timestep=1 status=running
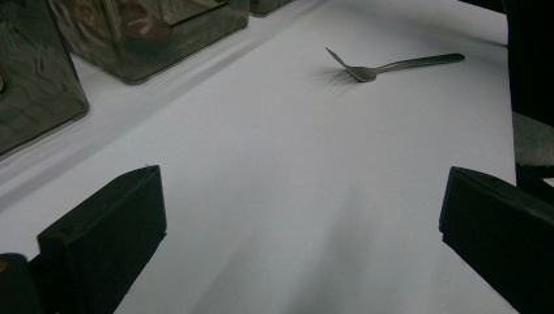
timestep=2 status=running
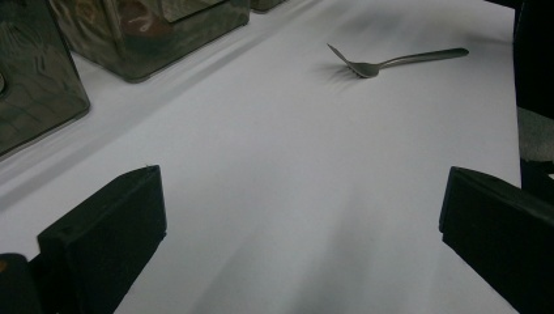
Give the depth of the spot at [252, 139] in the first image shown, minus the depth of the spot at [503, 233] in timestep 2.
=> 12.4 cm
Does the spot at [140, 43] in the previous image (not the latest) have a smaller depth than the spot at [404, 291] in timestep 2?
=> No
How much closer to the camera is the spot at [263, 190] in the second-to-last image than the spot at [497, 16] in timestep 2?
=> 24.0 cm
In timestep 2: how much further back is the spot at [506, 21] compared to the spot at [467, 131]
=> 17.5 cm
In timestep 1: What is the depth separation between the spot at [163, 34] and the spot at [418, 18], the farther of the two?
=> 17.6 cm
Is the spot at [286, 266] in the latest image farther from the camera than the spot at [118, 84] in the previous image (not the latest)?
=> No
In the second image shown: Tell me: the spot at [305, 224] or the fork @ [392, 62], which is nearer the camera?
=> The spot at [305, 224]
